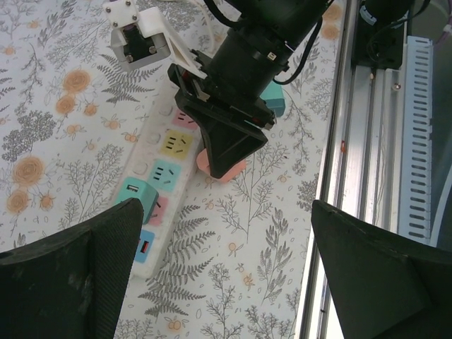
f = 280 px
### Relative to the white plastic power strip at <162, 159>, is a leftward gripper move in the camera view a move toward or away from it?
toward

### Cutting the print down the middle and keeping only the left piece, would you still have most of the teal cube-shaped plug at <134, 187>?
yes

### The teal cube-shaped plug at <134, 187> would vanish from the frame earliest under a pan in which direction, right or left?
right

